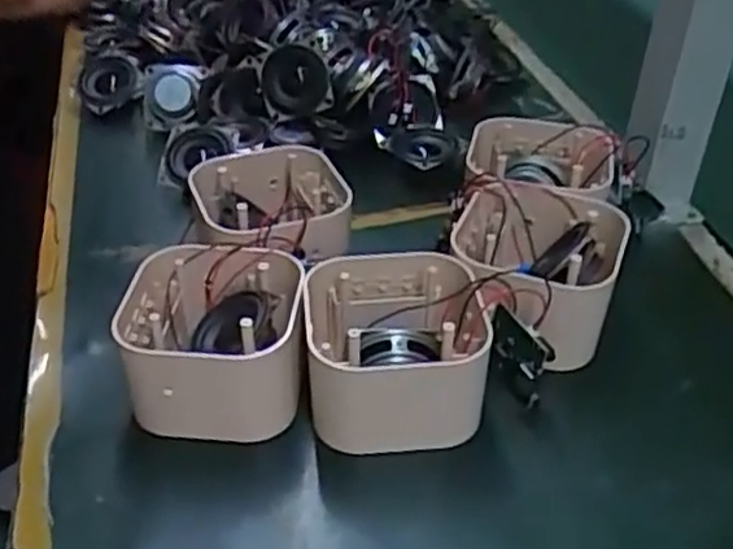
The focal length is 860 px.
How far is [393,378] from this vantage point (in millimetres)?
399

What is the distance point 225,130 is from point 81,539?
33.9 cm

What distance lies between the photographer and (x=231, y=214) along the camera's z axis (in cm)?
51.7

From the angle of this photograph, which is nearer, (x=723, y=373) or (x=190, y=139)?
(x=723, y=373)

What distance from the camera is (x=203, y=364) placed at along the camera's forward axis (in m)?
0.400

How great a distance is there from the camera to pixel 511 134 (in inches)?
22.48

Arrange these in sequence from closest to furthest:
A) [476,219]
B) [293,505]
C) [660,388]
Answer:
[293,505] → [660,388] → [476,219]

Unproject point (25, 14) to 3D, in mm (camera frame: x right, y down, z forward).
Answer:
(-354, -269, 886)

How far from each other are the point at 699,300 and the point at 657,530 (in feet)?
0.614

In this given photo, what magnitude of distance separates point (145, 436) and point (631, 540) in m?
0.237

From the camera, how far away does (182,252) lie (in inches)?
17.80

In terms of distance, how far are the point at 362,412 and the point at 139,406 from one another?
0.112m

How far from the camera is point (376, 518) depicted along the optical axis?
396 mm

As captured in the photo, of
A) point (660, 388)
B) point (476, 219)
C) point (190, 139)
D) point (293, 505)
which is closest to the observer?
point (293, 505)

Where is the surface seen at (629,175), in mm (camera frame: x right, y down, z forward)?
(170, -64, 567)

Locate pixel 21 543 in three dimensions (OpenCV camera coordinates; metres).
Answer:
(-0.157, 0.122, 0.383)

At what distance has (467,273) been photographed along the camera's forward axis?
45.0 cm

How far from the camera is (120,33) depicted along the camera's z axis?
0.819 m

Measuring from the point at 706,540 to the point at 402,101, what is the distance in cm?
38.4

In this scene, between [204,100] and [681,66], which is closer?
[681,66]

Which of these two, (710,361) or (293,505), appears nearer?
(293,505)

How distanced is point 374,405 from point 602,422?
118 mm

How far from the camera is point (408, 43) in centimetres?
69.0
